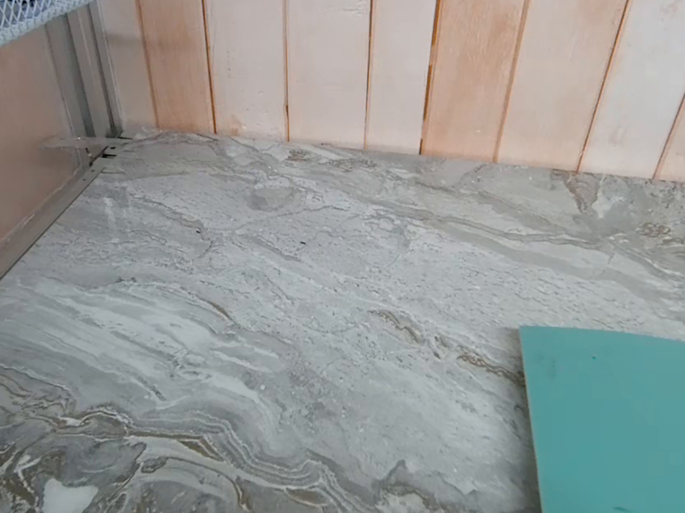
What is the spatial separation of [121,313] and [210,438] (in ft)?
0.315

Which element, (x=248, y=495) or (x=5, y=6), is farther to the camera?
(x=5, y=6)

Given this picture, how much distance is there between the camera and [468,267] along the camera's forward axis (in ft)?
1.114

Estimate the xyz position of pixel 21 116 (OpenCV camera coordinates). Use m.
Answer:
(-0.243, -0.099, 0.422)

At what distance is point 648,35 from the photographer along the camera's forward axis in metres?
0.415

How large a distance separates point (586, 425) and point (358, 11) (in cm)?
33.0

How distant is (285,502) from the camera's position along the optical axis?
0.728 ft

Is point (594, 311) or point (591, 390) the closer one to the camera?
point (591, 390)

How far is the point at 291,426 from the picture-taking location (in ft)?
0.818

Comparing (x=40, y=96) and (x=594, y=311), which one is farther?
(x=40, y=96)

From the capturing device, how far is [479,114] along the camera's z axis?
0.462 meters

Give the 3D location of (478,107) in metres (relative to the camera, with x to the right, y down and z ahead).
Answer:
(0.114, -0.117, 0.460)

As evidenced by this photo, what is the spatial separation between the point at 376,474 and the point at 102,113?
398 mm

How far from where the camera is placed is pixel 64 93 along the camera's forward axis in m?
0.465

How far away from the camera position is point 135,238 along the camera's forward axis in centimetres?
35.3

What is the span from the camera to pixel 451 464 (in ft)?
0.777

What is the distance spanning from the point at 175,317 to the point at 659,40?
1.302 ft

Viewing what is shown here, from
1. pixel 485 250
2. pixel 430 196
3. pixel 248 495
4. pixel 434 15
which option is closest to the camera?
pixel 248 495

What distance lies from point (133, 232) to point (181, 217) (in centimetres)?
3.2

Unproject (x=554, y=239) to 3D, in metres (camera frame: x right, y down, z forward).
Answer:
(0.141, -0.010, 0.364)

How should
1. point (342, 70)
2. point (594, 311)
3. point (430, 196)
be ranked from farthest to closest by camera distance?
point (342, 70)
point (430, 196)
point (594, 311)

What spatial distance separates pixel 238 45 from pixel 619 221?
1.066 ft

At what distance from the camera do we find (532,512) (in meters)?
0.221
